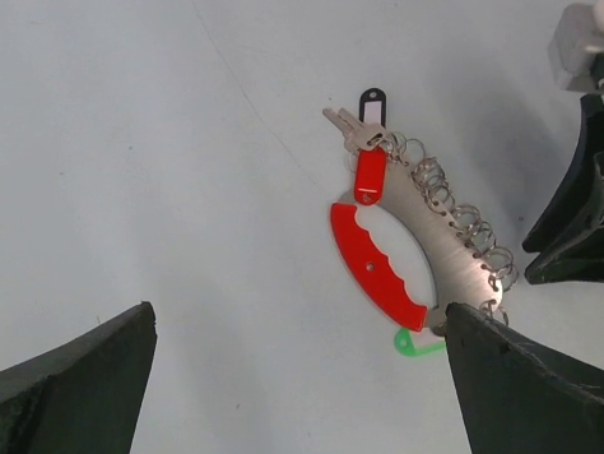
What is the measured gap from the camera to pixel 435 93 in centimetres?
41.5

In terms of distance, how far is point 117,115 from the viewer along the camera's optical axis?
1.455ft

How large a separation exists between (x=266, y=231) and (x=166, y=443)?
178 mm

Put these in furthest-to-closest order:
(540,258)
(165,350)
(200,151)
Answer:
(200,151) → (165,350) → (540,258)

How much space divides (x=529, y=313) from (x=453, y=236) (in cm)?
7.8

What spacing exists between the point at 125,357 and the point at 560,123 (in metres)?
0.387

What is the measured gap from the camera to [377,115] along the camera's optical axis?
413 mm

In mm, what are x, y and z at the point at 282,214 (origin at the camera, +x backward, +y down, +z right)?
(-400, -10, -16)

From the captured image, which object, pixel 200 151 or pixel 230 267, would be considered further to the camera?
pixel 200 151

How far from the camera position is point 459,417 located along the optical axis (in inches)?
13.48

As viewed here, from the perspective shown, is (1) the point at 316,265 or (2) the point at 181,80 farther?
(2) the point at 181,80

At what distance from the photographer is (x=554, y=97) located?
402 mm

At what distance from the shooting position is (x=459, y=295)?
0.366 metres

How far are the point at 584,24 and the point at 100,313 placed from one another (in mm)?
370

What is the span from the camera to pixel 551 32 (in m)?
0.419

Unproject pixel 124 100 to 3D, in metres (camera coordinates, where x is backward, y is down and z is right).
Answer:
(-0.447, -0.113, -0.158)

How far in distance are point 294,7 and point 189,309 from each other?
28.1 centimetres

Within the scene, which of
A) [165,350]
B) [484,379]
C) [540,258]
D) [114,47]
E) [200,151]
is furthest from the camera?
[114,47]

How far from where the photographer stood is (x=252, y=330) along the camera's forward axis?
377 millimetres

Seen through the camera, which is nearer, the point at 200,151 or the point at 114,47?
the point at 200,151

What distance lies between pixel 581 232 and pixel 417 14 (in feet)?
0.823

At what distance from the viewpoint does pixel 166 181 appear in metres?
0.420

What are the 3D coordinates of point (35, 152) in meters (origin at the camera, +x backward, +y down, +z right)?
(-0.443, -0.066, -0.238)
